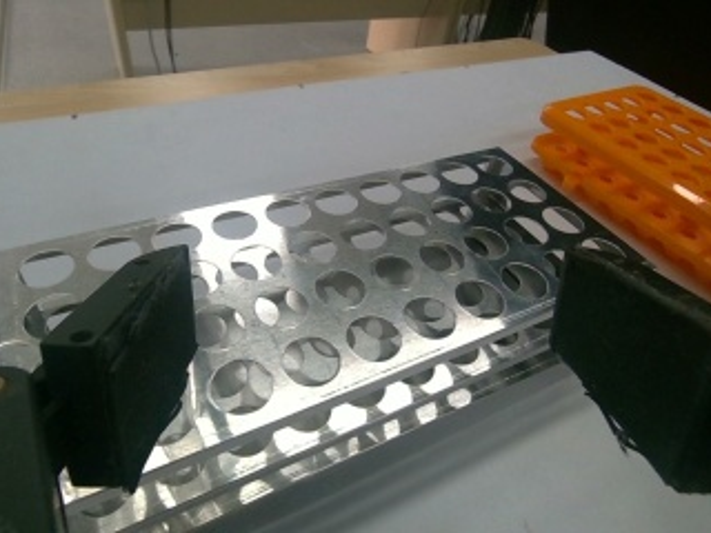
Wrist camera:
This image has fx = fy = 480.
<question>From the camera, how far is the point at (163, 32)? Use inches. No need to be exact. Leave out the unit.</question>
<answer>54</answer>
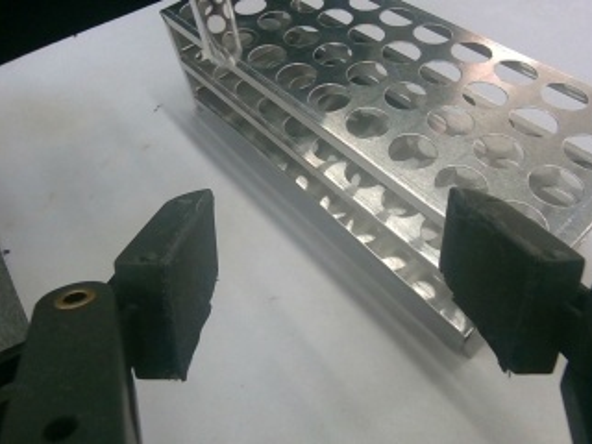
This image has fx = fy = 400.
<question>From the camera, how far is the point at (367, 324)? Use inches. No need to be exact. Leave out the unit.</question>
<answer>7</answer>
